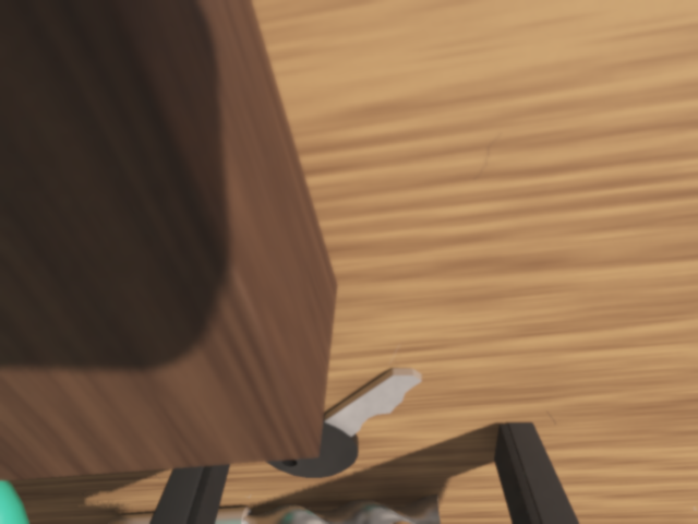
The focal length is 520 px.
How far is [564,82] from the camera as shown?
76 millimetres

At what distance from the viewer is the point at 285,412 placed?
2.60 inches

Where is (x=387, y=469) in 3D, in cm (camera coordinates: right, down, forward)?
(1.0, 5.6, 14.1)

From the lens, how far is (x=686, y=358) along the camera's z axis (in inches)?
4.28

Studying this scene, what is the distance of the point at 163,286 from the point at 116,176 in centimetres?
1.3

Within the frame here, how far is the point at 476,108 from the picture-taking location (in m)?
0.079

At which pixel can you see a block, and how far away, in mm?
[153, 243], 51 mm

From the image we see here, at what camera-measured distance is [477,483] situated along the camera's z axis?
142 mm

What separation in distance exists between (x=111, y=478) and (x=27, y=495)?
0.032 meters

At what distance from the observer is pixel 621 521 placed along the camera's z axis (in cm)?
15.1

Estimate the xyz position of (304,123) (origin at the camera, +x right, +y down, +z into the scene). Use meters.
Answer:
(-0.007, -0.021, 0.082)

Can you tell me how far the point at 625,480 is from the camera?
13.8 cm

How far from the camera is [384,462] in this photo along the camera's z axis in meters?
0.139

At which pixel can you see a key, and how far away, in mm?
(349, 424), 125 mm

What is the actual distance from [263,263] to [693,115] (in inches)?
2.62
